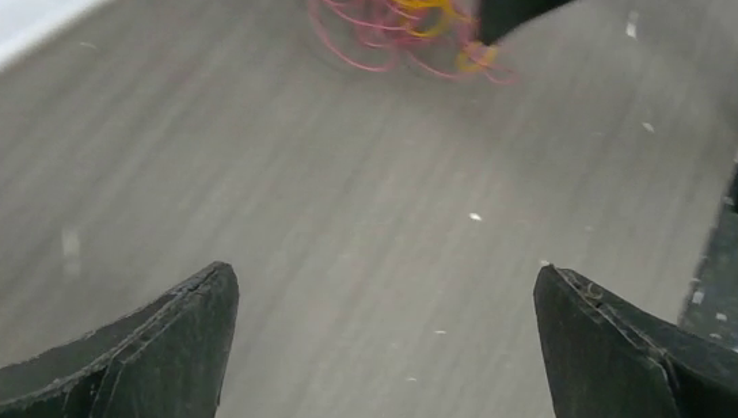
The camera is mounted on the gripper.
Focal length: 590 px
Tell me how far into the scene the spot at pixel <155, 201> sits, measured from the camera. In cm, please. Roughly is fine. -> The depth is 33 centimeters.
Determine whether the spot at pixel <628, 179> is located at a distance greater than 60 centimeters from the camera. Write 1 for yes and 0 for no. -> 0
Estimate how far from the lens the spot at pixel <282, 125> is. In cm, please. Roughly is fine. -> Somewhere near 36 centimeters.
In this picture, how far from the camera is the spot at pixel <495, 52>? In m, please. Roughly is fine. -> It's roughly 0.43 meters from the lens.
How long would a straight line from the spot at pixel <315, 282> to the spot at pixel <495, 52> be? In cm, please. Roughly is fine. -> Around 22 centimeters.
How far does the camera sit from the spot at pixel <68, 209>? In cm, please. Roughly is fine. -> 31 centimeters.
